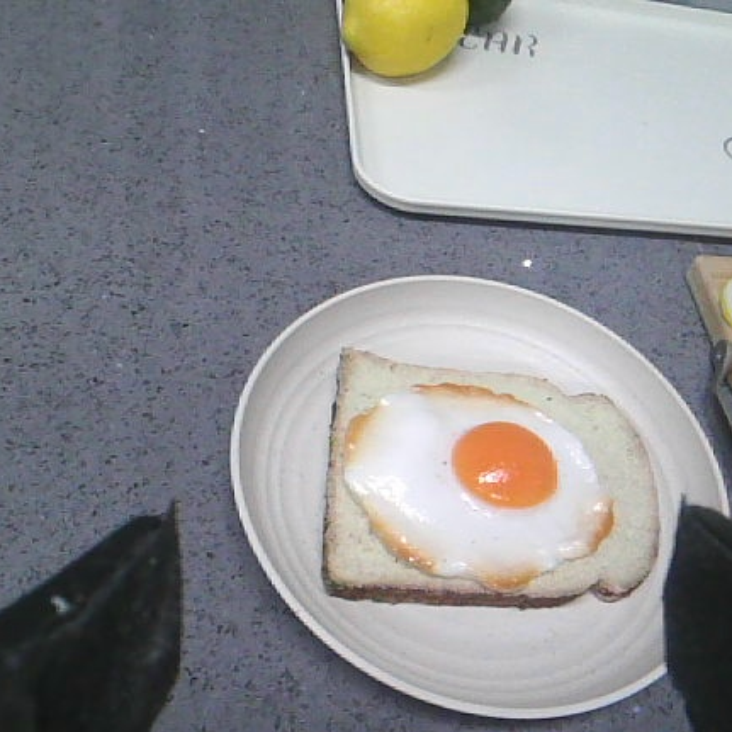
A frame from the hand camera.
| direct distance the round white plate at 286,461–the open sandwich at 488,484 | 80 mm |
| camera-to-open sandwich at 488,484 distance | 316 mm |
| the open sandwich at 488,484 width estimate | 132 mm |
